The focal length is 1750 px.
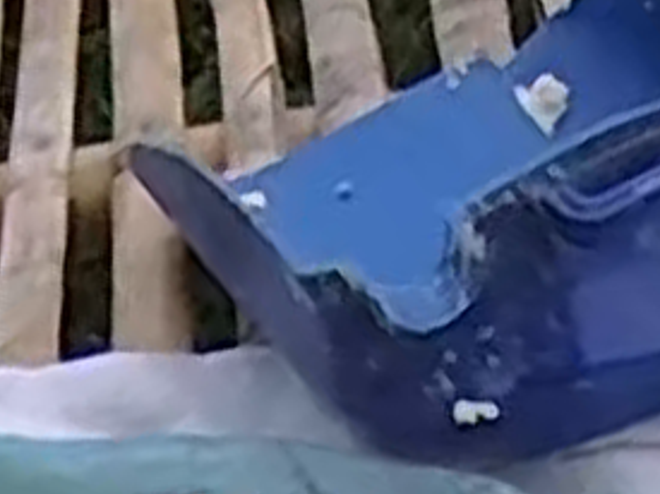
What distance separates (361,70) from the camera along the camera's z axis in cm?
107.5

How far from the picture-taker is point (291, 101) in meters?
1.076

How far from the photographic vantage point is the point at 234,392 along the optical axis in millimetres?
845

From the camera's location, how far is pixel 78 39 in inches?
45.45

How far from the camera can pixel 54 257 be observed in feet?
3.239

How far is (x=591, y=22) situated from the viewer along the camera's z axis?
37.74 inches

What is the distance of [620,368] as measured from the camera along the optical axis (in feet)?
2.360

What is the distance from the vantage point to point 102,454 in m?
0.797

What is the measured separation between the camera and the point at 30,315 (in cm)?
94.8
